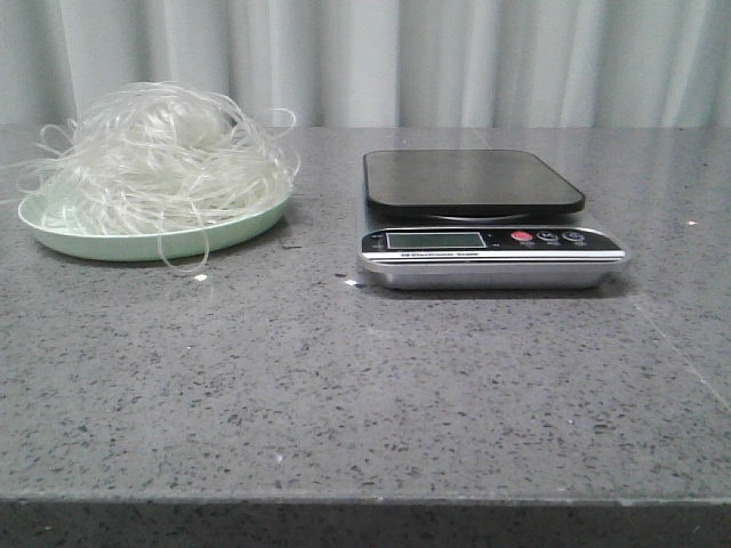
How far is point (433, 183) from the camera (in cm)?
85.0
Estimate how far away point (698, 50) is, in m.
0.720
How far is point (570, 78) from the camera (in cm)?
74.0
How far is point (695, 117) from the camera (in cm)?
75.9
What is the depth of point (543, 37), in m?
0.785
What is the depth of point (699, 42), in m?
0.717
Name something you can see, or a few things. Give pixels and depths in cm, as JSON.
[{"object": "white translucent vermicelli bundle", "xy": [155, 158], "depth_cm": 34.3}, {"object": "silver black kitchen scale", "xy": [448, 219], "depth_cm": 34.7}, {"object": "white pleated curtain", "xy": [337, 64], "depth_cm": 80.4}, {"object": "pale green round plate", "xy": [83, 225], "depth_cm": 35.6}]
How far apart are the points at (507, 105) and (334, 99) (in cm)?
25.1
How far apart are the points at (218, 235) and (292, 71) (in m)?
0.467
